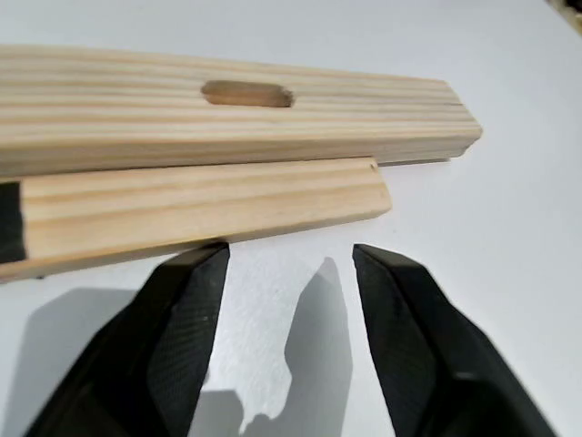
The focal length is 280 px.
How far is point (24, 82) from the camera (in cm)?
8.2
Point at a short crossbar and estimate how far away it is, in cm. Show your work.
Position in the image: (201, 205)
Edge pixels: (23, 229), (378, 166)
Size in pixels = sqrt((378 - 23)^2 + (229 - 166)^2) = 361 px
Real size: about 13.3 cm
Distance from the camera = focal length * real size / size in pixels = 280 * 13.3 / 361 = 10.3 cm
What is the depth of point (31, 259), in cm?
7.7
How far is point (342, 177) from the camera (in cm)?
12.2
